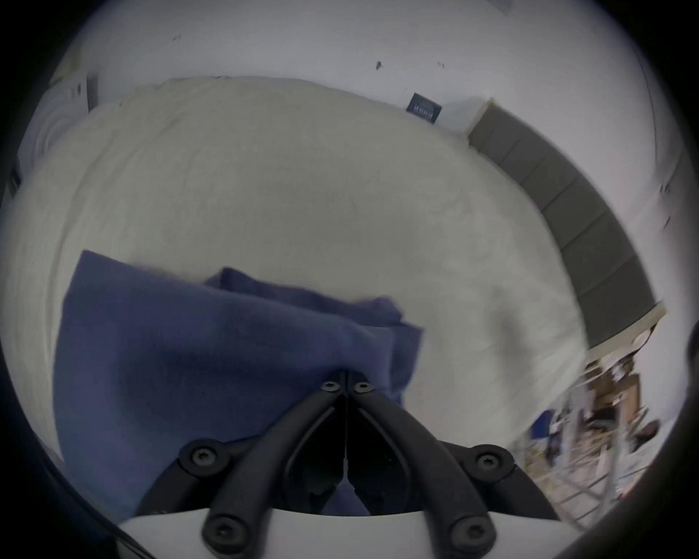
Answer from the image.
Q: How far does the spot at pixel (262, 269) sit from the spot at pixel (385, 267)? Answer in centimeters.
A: 10.4 centimeters
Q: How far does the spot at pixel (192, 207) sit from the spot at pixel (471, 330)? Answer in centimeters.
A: 29.2 centimeters
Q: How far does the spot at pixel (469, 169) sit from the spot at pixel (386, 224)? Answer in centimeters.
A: 47.4 centimeters
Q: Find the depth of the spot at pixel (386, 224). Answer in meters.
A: 0.212 meters
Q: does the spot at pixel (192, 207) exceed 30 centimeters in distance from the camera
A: no
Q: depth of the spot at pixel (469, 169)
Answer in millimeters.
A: 471 millimeters
